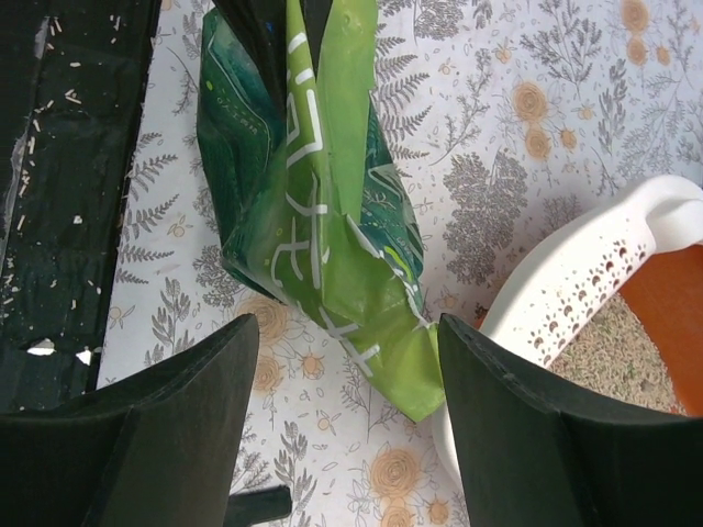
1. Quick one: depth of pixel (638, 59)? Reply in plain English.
Pixel (638, 59) sits 0.465 m from the camera.
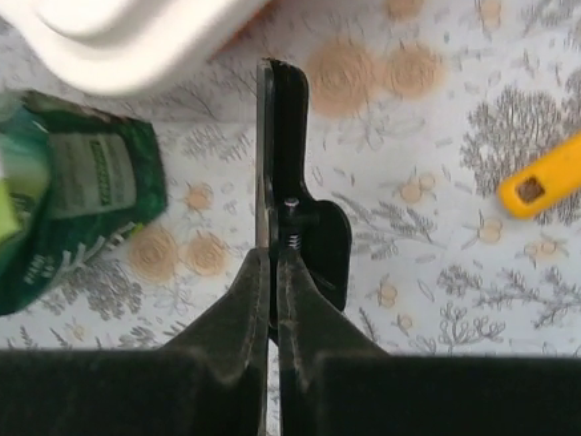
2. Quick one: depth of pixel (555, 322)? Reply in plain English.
Pixel (555, 322) sits 0.284 m from the camera.
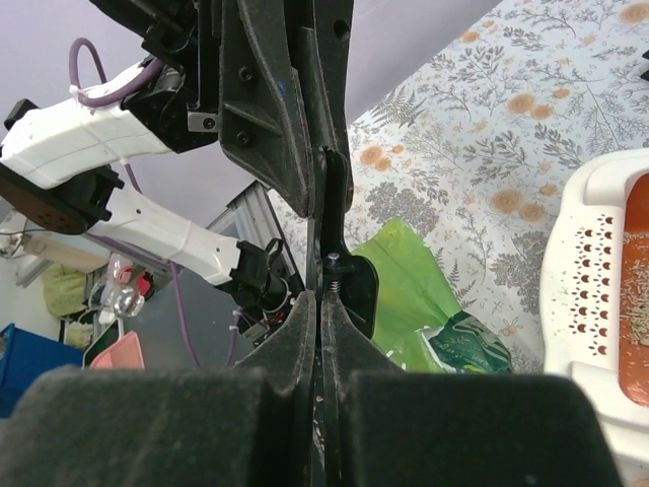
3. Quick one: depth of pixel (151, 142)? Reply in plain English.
Pixel (151, 142) sits 0.336 m from the camera.
